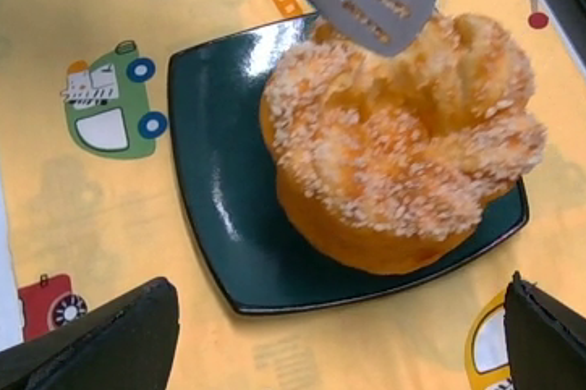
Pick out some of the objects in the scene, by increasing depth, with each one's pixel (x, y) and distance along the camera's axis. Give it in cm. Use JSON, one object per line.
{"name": "bagel", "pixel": [384, 165], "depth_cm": 27.0}
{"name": "dark green square plate", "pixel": [258, 261], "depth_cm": 33.7}

